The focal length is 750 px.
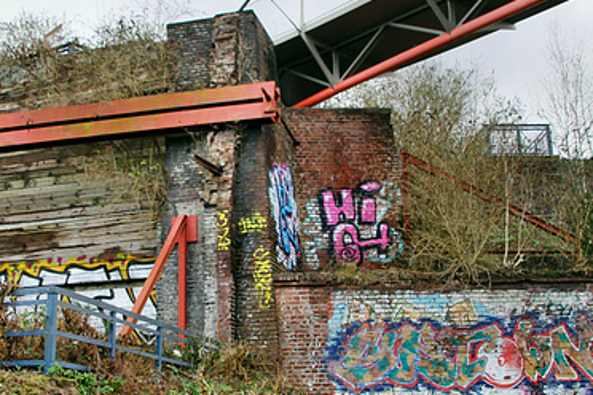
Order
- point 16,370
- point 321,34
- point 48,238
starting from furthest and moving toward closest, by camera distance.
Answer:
point 321,34 → point 48,238 → point 16,370

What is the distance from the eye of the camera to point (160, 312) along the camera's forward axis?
11.2 m

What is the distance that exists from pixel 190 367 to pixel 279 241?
2.91 meters

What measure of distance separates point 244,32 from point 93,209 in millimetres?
3987

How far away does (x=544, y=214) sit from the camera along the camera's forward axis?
17.1m

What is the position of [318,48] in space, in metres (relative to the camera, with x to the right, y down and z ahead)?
(0.43, -3.11, 15.86)

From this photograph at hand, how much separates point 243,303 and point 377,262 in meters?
3.46

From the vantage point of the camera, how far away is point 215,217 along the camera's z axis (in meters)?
11.4

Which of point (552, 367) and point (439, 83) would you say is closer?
point (552, 367)

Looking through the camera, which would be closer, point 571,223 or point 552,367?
point 552,367

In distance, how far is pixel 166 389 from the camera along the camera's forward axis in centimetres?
804

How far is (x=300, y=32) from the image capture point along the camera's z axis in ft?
49.7

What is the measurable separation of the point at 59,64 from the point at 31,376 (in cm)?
841

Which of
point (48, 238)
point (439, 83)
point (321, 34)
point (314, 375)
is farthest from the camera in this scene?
point (439, 83)

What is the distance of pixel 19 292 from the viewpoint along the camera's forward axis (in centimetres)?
791

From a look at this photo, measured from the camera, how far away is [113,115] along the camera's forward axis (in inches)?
464

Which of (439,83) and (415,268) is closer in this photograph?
(415,268)

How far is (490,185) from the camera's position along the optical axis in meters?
14.7

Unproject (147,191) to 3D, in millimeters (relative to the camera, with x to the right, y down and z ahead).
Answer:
(-2495, -96, 12381)

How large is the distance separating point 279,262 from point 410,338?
2.30 m

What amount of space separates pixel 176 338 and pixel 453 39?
784 centimetres

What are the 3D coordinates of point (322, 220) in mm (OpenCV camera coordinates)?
(459, 416, 13601)

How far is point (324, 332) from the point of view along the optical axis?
10.7 metres
